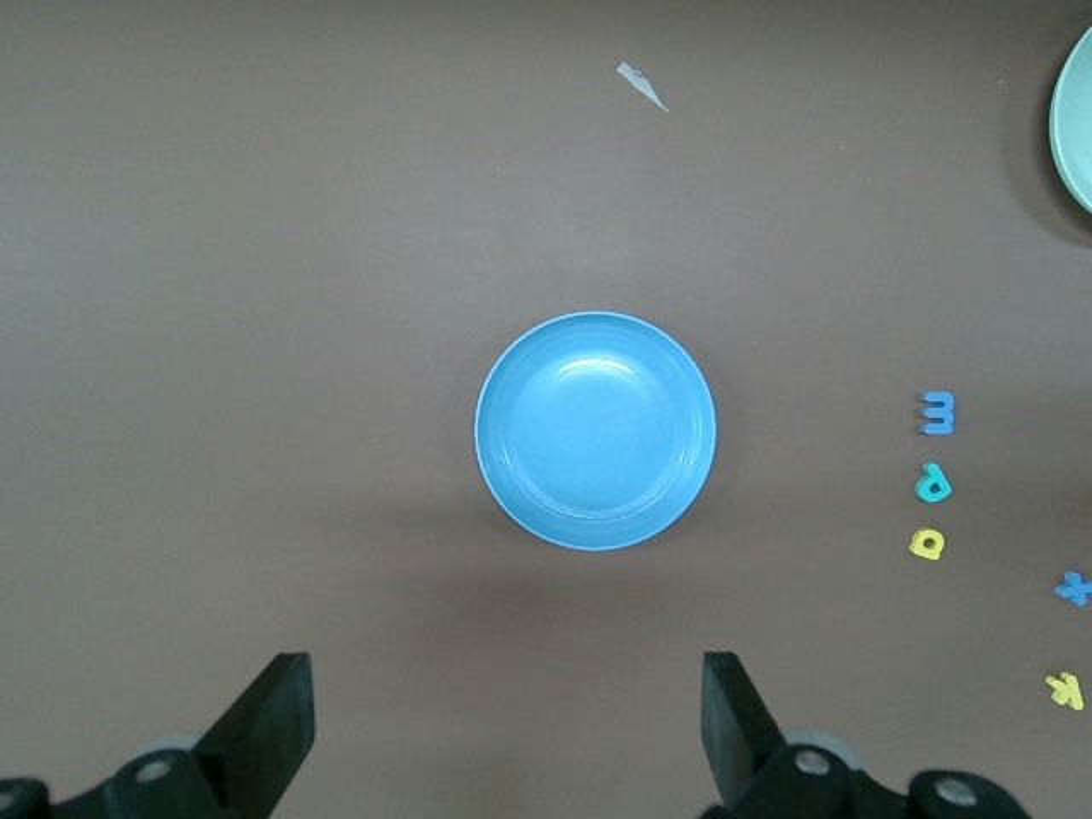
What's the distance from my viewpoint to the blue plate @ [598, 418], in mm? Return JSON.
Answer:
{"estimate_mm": 559}
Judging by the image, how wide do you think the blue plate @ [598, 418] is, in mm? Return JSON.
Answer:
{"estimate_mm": 196}
